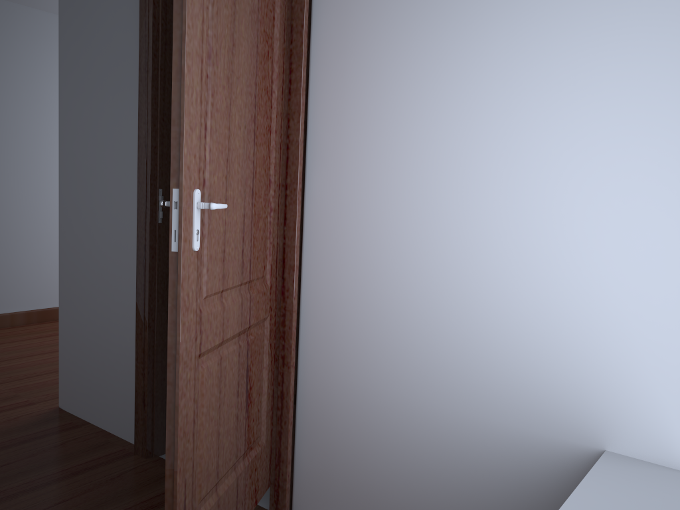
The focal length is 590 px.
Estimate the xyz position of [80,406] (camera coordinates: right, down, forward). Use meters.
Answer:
(-1.26, 0.73, 2.85)

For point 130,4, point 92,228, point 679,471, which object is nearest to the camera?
point 679,471

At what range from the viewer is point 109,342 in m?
2.66

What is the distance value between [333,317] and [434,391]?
0.40m

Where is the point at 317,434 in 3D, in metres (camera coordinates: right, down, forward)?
(-0.08, 0.59, 1.94)

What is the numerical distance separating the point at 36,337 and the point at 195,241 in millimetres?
3605

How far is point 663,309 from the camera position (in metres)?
1.31

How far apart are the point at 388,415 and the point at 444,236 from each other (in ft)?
1.86

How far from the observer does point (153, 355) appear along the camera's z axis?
2433 mm

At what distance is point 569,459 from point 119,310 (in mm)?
1940

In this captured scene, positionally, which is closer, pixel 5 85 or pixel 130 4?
pixel 130 4

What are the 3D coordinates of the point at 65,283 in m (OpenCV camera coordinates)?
(-1.34, 0.14, 2.88)

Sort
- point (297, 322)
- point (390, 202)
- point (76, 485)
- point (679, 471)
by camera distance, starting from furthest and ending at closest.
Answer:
point (76, 485) → point (297, 322) → point (390, 202) → point (679, 471)

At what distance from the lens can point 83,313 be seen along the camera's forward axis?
9.15ft

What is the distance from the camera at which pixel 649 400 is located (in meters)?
1.33

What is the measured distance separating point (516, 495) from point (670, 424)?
43 centimetres

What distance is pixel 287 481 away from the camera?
1.96 m

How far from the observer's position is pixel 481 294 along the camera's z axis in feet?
5.13

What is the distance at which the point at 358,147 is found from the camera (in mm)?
1781

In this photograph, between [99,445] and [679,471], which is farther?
[99,445]

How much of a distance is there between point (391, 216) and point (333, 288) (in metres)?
0.31

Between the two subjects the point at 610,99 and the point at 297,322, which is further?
the point at 297,322

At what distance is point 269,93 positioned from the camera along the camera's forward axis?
69.5 inches
